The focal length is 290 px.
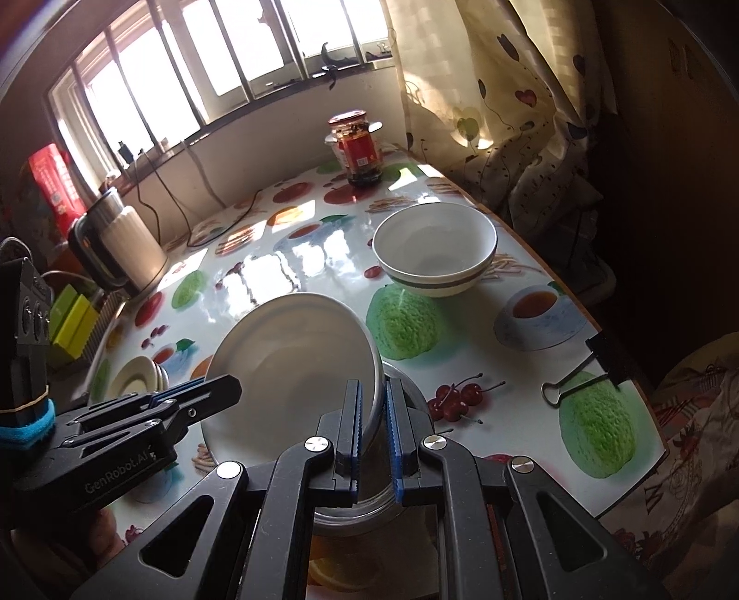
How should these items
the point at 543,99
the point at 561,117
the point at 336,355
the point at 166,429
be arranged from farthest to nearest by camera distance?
the point at 543,99 > the point at 561,117 > the point at 336,355 > the point at 166,429

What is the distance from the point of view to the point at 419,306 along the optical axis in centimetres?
27.3

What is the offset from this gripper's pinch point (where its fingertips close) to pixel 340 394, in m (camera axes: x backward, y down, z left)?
(-0.020, 0.007, 0.017)

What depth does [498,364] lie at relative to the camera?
21.3cm

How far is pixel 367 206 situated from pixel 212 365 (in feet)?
1.14

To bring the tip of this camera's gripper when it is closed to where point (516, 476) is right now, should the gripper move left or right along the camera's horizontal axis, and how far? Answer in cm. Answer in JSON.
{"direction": "right", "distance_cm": 3.9}

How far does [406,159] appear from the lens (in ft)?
1.71

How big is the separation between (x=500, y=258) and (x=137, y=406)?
347 mm

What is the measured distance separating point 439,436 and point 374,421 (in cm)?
3.5

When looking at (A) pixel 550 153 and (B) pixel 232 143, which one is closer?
(A) pixel 550 153

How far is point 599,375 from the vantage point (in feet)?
0.57

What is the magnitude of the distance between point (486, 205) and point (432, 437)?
567 mm

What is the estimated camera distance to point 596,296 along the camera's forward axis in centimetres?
57.9

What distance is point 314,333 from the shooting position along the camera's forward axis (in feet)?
0.53

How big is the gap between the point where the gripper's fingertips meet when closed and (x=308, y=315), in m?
0.06

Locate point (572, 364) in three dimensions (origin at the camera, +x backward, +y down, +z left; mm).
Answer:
(-189, 43, -169)

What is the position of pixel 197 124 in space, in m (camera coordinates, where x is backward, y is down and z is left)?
(-0.499, -0.476, 0.431)

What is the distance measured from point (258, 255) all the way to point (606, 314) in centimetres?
105.8

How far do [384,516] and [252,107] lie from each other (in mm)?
774

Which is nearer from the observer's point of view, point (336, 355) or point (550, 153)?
point (336, 355)

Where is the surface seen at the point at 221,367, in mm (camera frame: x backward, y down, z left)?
(-158, 34, 92)

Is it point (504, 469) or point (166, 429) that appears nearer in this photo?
point (504, 469)

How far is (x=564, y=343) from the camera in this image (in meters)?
0.20

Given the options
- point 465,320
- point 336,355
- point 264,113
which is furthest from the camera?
point 264,113

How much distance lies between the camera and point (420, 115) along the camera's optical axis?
50.3 cm

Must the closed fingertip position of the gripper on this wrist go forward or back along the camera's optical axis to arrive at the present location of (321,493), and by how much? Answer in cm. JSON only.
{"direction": "back", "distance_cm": 6.5}

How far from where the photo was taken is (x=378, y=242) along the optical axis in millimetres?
260
